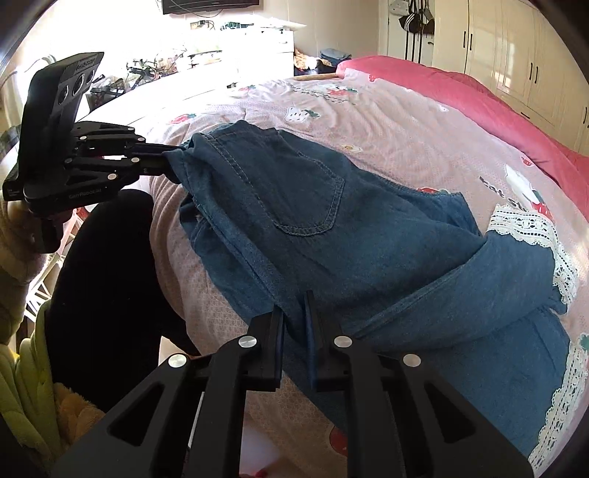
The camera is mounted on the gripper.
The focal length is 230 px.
> Who's farther from the camera here, the point at (194,112) or the point at (360,323)? Return JSON.
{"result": "point at (194,112)"}
> Who's farther from the camera here, the point at (282,203) or the point at (197,94)? Return JSON.
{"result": "point at (197,94)"}
> Who's farther from the camera here, the point at (385,271) or the point at (253,134)? Return JSON.
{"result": "point at (253,134)"}
> Give me the range from the camera to the point at (317,106). Give it in meters. Return JSON.
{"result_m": 0.429}
